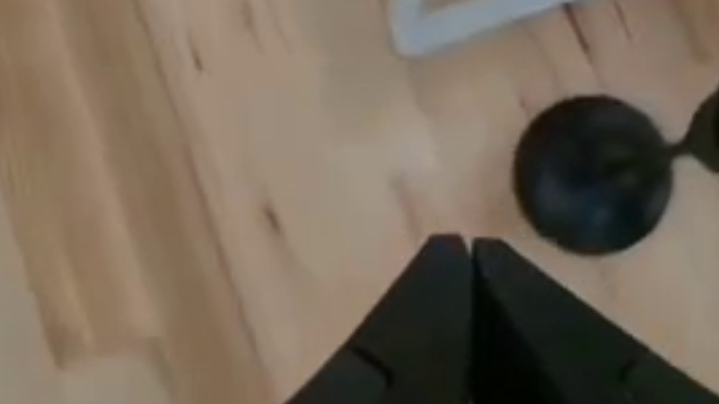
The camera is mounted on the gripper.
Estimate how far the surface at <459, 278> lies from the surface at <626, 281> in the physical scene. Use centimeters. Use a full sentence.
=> Measured in 3D, the distance from the surface at <626, 281> to the surface at <459, 278> is 29.9 centimeters.
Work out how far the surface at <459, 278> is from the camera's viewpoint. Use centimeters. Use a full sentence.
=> The surface at <459, 278> has a depth from the camera of 9.0 centimeters.
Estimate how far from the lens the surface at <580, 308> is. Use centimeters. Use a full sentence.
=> The surface at <580, 308> is at a depth of 8.2 centimeters.
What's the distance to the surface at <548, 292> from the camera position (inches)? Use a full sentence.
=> The range from the camera to the surface at <548, 292> is 3.4 inches.
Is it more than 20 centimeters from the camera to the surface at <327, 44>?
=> Yes
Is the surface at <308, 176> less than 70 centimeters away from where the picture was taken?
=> Yes
